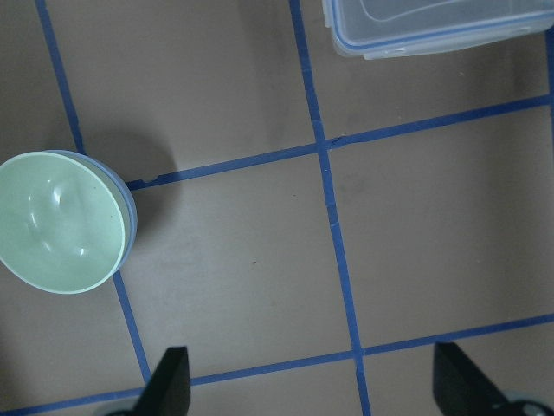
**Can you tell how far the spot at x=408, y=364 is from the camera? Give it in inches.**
Approximately 18.2in.

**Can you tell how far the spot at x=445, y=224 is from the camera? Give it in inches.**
Approximately 16.8in.

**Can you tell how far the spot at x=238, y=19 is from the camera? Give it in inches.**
Approximately 15.4in.

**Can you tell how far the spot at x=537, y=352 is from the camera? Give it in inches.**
Approximately 18.0in.

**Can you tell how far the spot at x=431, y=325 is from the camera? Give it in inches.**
Approximately 17.8in.

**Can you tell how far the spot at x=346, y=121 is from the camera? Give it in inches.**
Approximately 16.1in.

